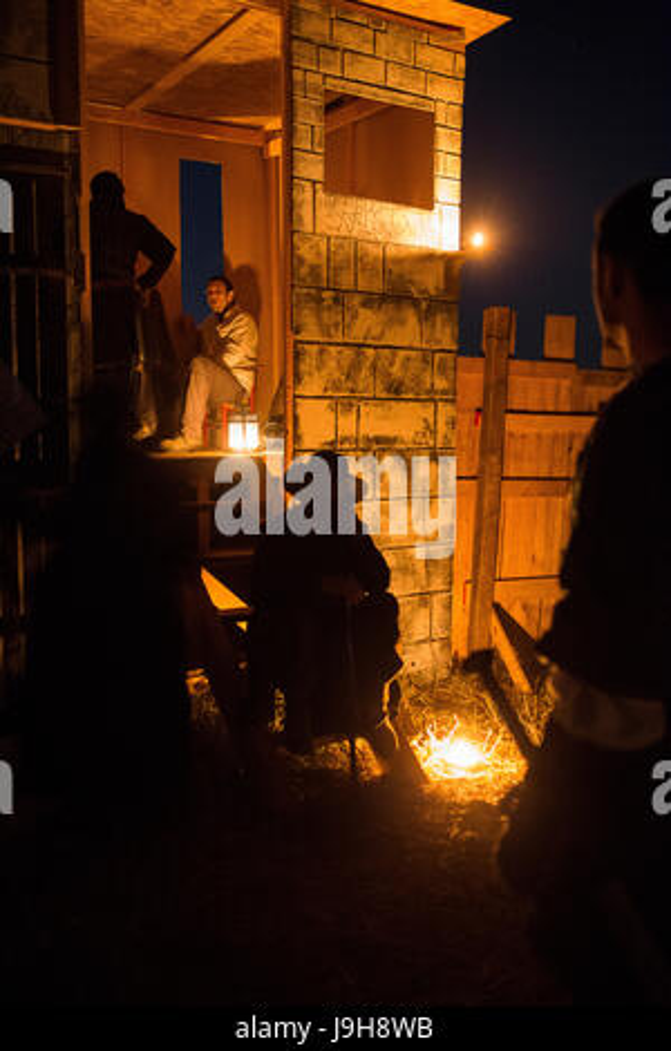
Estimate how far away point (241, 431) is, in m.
7.199
